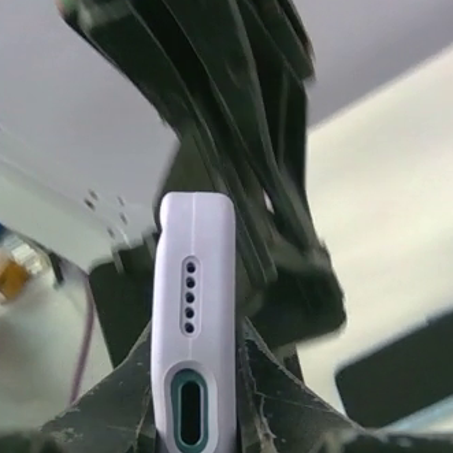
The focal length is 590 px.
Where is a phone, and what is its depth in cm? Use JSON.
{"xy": [193, 338], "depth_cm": 8.9}
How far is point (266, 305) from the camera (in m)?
0.23
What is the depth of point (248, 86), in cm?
21.9
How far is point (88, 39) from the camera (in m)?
0.21
